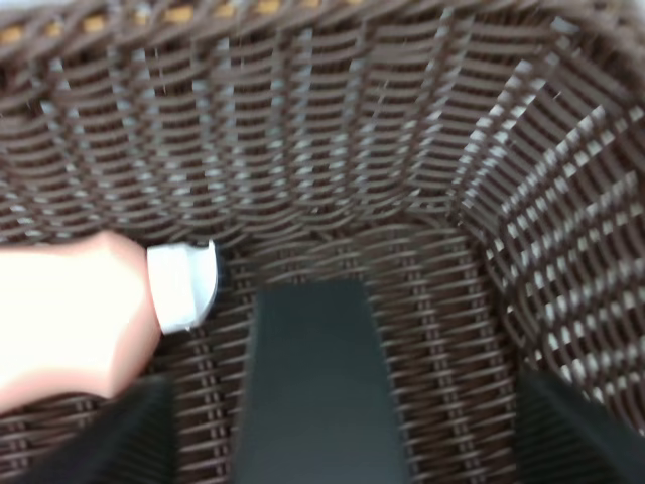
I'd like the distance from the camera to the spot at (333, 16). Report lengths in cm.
~17.4 cm

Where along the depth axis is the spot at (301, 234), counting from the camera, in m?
~0.244 m

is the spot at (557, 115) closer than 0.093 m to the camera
no

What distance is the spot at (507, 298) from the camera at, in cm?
~24.1 cm

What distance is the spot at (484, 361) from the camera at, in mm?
~231 mm

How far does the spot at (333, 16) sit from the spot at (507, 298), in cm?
~13.0 cm

